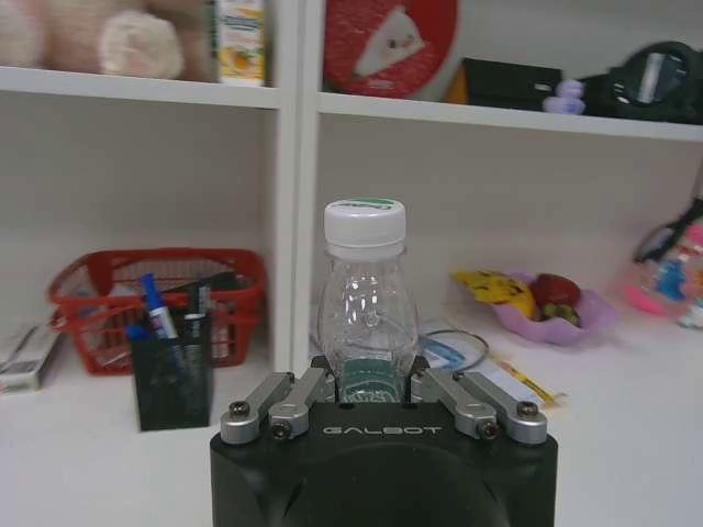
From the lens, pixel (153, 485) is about 38.5 centimeters away.
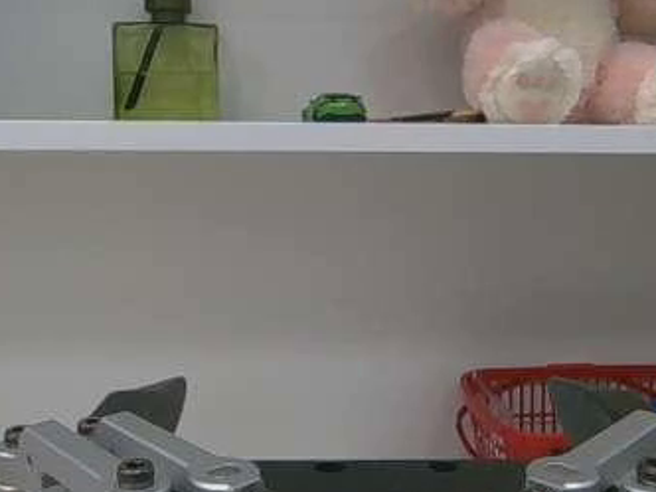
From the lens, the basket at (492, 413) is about 64.3 centimeters away.
